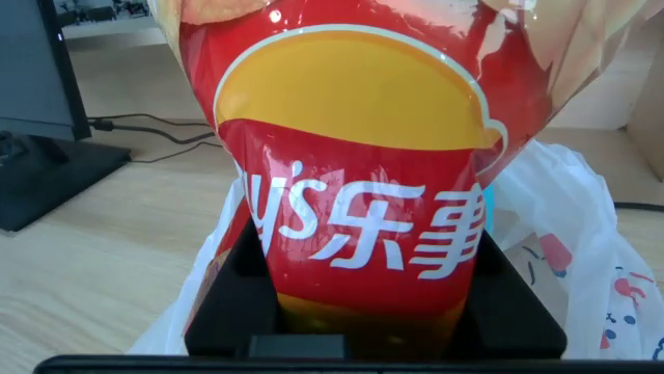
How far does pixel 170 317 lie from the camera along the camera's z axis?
0.19 metres

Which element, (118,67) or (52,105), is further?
(118,67)

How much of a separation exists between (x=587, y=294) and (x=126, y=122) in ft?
2.37

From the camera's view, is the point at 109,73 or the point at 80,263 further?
the point at 109,73

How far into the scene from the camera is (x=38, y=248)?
1.177 feet

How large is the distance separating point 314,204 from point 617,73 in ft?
1.42

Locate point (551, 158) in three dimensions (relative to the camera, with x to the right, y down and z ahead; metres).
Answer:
(0.164, -0.023, 0.251)

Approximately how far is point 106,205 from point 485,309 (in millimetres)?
455

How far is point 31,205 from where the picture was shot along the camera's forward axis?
16.60 inches

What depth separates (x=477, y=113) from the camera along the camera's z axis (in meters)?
0.06

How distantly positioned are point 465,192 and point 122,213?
422 mm

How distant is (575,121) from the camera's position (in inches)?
15.49

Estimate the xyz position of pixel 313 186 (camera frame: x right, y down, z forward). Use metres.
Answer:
(-0.003, -0.001, 0.064)

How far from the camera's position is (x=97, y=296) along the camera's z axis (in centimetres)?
29.2

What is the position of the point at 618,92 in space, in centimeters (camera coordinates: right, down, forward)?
(30.6, -10.4, 35.9)

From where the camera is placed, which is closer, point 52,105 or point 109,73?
point 52,105

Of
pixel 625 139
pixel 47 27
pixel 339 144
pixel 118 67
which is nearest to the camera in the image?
pixel 339 144

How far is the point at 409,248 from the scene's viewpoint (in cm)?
6.6

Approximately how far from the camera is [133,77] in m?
0.58

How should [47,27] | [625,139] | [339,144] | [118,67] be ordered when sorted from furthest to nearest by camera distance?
[118,67] > [625,139] > [47,27] > [339,144]

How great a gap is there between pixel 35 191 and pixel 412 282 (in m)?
0.56

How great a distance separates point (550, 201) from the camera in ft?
0.78

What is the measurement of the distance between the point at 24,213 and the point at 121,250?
0.599 ft
